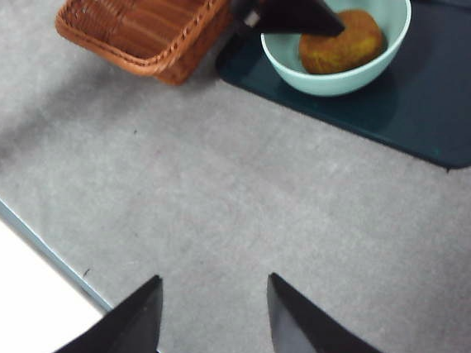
[request] Would tapping the bowl @ (x=339, y=81) from the right move it closer to the middle of the image?
[reply] yes
[request] If the hand sits mid-frame, which side of it, right or left, has less room to spare because of the plate @ (x=413, y=108)?
[reply] right
